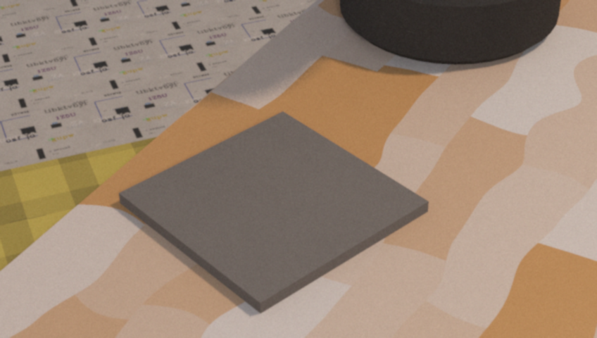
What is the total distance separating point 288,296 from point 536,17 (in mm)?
194

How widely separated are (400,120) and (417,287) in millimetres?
103

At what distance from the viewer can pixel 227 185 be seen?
0.456 metres

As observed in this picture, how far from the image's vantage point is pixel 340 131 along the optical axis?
1.618 ft

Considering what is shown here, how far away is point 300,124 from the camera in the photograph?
1.604 ft

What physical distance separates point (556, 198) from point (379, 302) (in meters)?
0.090

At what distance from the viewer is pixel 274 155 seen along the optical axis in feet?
1.547

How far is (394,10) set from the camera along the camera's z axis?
0.524 metres

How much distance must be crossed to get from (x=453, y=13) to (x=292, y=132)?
9.1 cm

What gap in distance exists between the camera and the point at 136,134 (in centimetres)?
195.5

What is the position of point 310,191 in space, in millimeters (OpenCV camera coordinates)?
(5, 8, 453)

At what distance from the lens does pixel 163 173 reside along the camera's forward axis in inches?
18.21

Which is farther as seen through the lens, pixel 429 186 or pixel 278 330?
pixel 429 186

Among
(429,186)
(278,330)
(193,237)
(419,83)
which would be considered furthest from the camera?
(419,83)

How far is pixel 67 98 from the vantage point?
204.3cm

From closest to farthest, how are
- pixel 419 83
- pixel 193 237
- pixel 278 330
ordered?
pixel 278 330 → pixel 193 237 → pixel 419 83

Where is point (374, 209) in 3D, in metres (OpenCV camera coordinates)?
(0.028, 0.015, 0.444)

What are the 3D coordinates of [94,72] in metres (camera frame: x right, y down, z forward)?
(-0.356, -0.169, 2.110)

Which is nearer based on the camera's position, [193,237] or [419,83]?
[193,237]

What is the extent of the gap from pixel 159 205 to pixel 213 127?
6.0cm

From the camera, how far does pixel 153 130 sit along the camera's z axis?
6.440 ft

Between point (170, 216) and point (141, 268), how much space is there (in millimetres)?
25
